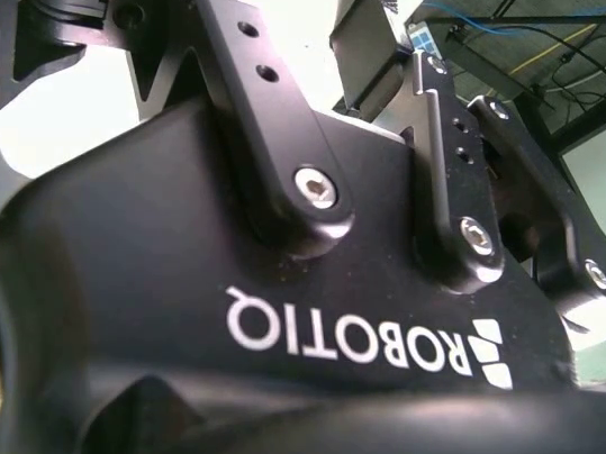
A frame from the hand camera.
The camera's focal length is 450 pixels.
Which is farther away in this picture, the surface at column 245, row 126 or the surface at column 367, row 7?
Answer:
The surface at column 367, row 7
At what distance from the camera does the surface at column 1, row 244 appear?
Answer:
About 0.061 m
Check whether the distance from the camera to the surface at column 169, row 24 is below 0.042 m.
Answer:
No
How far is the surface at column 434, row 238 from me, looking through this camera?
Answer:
About 0.089 m
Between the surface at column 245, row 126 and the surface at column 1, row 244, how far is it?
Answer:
About 0.042 m
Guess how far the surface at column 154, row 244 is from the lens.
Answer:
About 0.065 m
